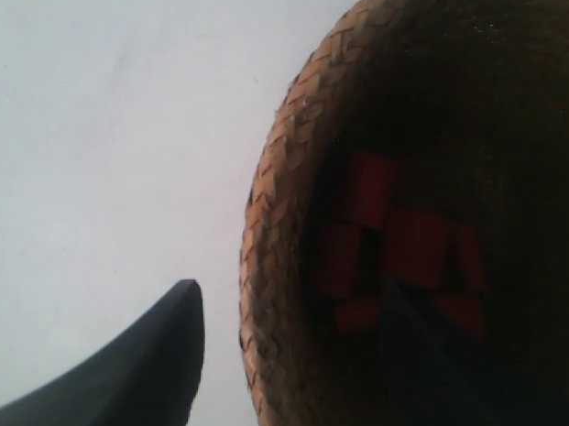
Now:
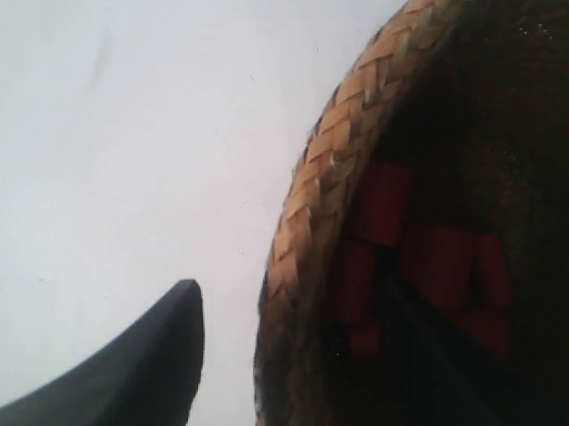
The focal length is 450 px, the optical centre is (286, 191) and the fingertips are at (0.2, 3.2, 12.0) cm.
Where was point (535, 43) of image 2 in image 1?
[491, 42]
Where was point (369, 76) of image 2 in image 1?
[336, 43]
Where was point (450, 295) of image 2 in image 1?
[428, 276]
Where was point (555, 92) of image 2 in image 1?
[517, 93]
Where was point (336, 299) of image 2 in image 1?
[324, 276]
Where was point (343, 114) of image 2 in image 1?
[315, 68]
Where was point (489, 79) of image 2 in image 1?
[460, 81]
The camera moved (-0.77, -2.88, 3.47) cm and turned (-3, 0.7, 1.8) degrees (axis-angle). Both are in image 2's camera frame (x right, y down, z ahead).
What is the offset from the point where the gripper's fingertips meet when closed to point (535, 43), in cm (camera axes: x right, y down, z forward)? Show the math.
Match in image 1: (491, 42)
Lens distortion: small
Corrected for the turn = (491, 42) rotated by (3, -0.7, -1.8) degrees = (483, 10)
Parallax in x = 483 − 535 = -52 px
Pixels from centre = 483 − 286 = 197 px
Depth = (focal length × move right − pixels from centre × move ahead) ÷ parallax = (450 × (-0.77) − 197 × 3.47) ÷ (-52) = (-346.5 − 683.59) ÷ (-52) = -1030.09 ÷ (-52) = 19.8 cm
Right of the camera ≈ 10.8 cm
Down from the camera ≈ -6.4 cm
Offset = (right, down, depth) − fingertips = (10.8, -6.4, 19.8) − (0.2, 3.2, 12.0) = (10.6, -9.6, 7.8) cm
Is that point where the fingertips would close? no
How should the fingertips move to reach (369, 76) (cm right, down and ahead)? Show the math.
Match in image 1: (336, 43)
Lens distortion: small
Corrected for the turn = (336, 43) rotated by (3, -0.7, -1.8) degrees = (326, 15)
Parallax in y = 15 − 76 = -61 px
Pixels from centre = 15 − 191 = -176 px
Depth = (focal length × move down − pixels from centre × move ahead) ÷ parallax = (450 × (-2.88) − (-176) × 3.47) ÷ (-61) = (-1296 − (-610.72)) ÷ (-61) = -685.28 ÷ (-61) = 11.2 cm
Right of the camera = (x − centre x) × depth ÷ focal length = (369 − 286) × 11.2 ÷ 450 = 2.1 cm
Down from the camera = (y − centre y) × depth ÷ focal length = (76 − 191) × 11.2 ÷ 450 = -2.9 cm
Offset = (right, down, depth) − fingertips = (2.1, -2.9, 11.2) − (0.2, 3.2, 12.0) = (1.9, -6.1, -0.8) cm
Is that point where the fingertips would close? no
